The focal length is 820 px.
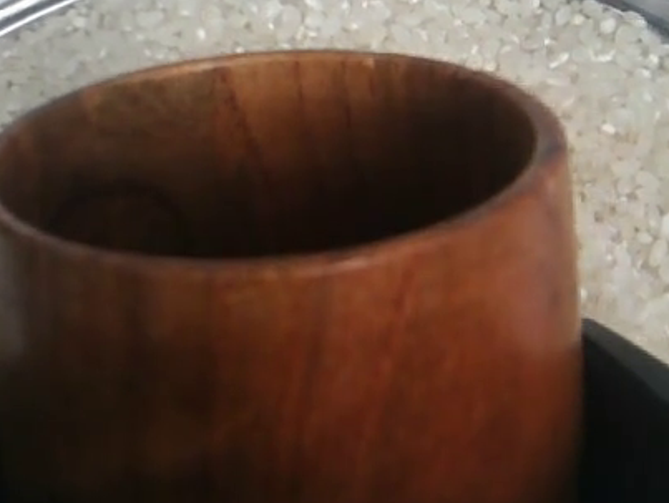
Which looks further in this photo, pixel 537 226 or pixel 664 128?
pixel 664 128

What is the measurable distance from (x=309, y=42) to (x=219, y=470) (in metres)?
0.105

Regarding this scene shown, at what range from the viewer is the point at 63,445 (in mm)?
78

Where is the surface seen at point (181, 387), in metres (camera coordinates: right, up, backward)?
(-0.013, -0.012, -0.071)

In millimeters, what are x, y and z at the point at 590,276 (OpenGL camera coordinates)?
(43, -4, -143)

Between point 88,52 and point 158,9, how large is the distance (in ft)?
0.054

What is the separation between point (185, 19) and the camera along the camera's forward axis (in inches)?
6.30

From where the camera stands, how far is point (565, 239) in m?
0.088

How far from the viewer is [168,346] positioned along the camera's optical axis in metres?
0.070

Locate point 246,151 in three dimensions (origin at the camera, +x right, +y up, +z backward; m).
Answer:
(-0.014, 0.016, -0.126)

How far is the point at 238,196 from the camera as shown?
12.8 cm

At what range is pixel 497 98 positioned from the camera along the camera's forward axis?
10.7 cm

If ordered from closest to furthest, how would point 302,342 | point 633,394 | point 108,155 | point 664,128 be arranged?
1. point 302,342
2. point 633,394
3. point 108,155
4. point 664,128

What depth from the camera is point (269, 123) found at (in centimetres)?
12.5

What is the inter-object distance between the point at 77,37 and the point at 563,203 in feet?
0.370

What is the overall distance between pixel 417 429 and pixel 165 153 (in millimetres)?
65

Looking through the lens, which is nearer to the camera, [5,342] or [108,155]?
[5,342]

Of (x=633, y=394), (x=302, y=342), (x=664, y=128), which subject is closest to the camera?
(x=302, y=342)

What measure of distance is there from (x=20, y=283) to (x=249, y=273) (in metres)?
0.025

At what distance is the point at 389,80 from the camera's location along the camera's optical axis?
11.9cm

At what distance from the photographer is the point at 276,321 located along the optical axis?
6.9cm

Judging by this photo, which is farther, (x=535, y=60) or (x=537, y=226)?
(x=535, y=60)
